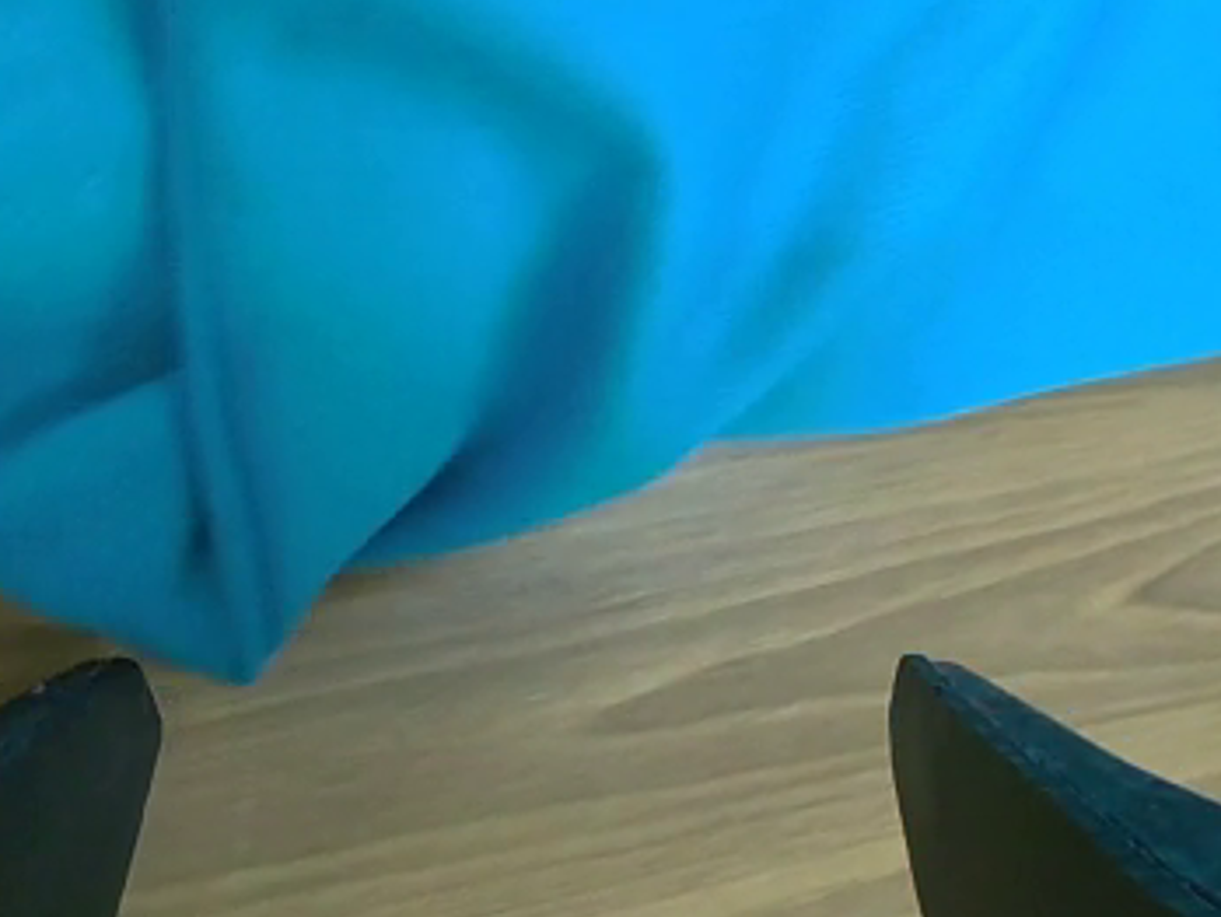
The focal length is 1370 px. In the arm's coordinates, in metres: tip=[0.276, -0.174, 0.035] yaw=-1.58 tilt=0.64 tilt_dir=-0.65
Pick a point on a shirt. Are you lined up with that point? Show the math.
Shirt: pixel (495, 99)
Going straight down, the gripper lands at: (446, 601)
Gap right in the picture: about -0.002 m
Gap up in the picture: about 0.061 m
Picture right, in the arm's axes = (cos(yaw), sin(yaw)) = (cos(-1.58), sin(-1.58)) = (-0.009, -1.000)
Picture up, in the arm's axes = (-sin(yaw), cos(yaw)) = (1.000, -0.009)
Move = gap right * picture right + gap up * picture up = -0.002 * (-0.009, -1.000) + 0.061 * (1.000, -0.009) = (0.061, 0.001) m
New position = tip + move = (0.276, -0.174) + (0.061, 0.001) = (0.337, -0.173) m
Distance to move = sqrt(0.061^2 + 0.001^2) = 0.061 m
Lined up (within 0.02 m)? 0.061 >= 0.02, so no
